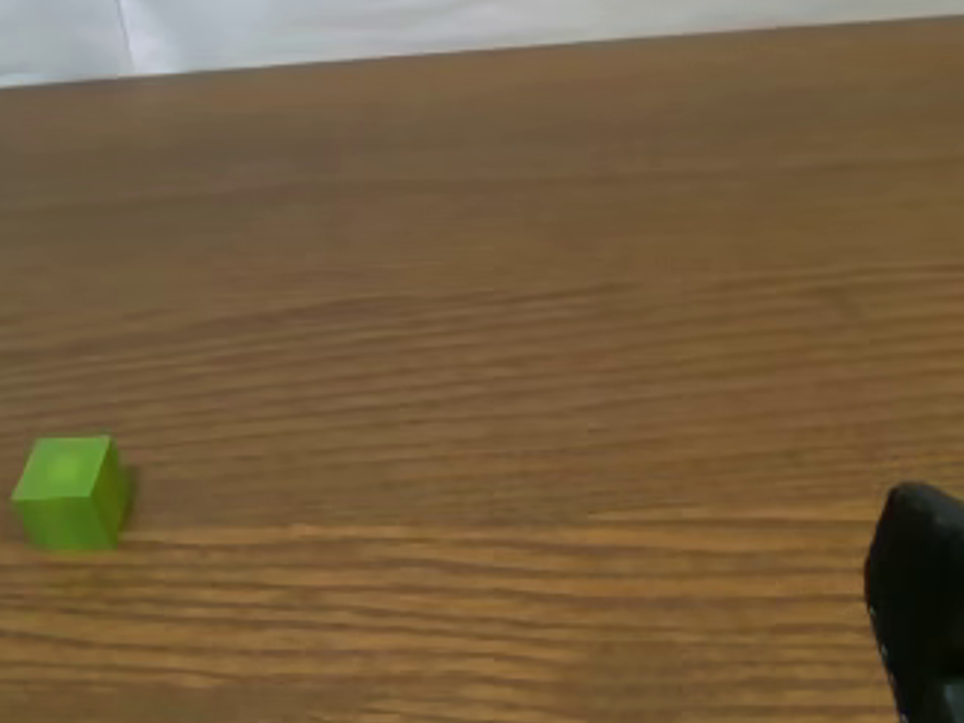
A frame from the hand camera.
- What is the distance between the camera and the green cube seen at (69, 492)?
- Estimated at 30.5 cm.
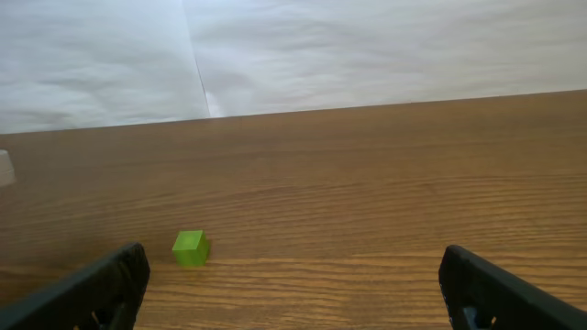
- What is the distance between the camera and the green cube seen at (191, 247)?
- Estimated at 30.4 cm.
